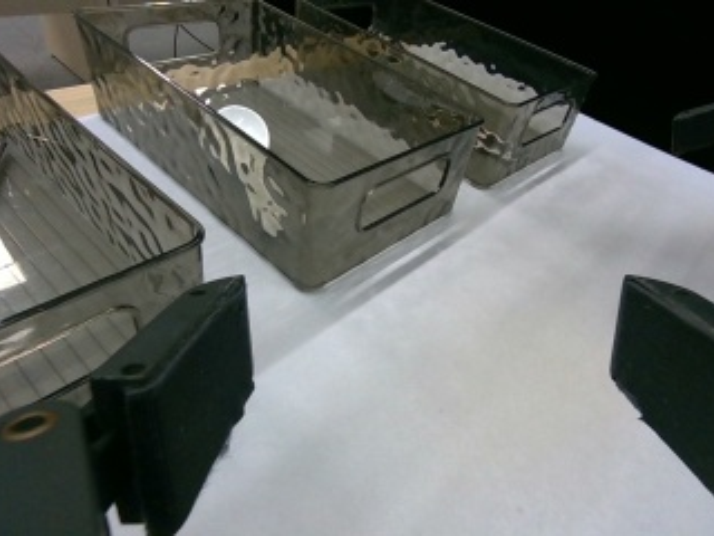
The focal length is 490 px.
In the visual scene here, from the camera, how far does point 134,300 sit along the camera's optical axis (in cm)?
19.1

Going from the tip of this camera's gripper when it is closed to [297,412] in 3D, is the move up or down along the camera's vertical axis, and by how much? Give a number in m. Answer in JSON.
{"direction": "down", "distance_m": 0.061}

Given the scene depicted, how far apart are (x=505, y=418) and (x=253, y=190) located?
7.21 inches

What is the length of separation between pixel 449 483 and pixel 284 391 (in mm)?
88

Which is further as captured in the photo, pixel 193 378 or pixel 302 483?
pixel 302 483

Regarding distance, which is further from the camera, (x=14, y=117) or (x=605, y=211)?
(x=605, y=211)

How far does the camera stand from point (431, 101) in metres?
0.346

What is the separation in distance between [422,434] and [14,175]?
0.305 m

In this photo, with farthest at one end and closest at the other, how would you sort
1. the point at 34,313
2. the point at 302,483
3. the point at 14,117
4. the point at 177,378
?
1. the point at 14,117
2. the point at 302,483
3. the point at 34,313
4. the point at 177,378

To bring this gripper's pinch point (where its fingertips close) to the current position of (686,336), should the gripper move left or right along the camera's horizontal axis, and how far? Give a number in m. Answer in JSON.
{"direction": "right", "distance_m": 0.036}

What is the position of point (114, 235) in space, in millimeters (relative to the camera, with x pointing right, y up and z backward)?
(-135, 18, -282)

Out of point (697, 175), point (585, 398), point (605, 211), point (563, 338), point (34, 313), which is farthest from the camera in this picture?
point (697, 175)

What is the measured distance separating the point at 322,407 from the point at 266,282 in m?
0.089

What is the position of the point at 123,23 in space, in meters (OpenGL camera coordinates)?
(-0.175, 0.184, -0.377)

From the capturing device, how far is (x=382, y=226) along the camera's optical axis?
0.986ft

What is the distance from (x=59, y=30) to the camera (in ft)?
5.335

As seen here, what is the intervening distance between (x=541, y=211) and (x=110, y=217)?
309 millimetres

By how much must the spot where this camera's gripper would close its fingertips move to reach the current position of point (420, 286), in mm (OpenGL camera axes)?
(22, -5, -192)

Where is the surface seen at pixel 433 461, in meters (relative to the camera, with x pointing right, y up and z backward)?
(0.036, -0.089, -0.221)

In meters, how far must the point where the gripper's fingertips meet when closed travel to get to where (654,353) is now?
0.047

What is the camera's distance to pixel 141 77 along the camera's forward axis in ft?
1.035

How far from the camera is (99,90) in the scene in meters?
0.378

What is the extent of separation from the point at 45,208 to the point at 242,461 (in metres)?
0.208

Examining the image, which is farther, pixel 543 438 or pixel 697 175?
pixel 697 175

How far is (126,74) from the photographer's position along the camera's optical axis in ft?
1.086

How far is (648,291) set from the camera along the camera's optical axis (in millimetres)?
85

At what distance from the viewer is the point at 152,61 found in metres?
0.415
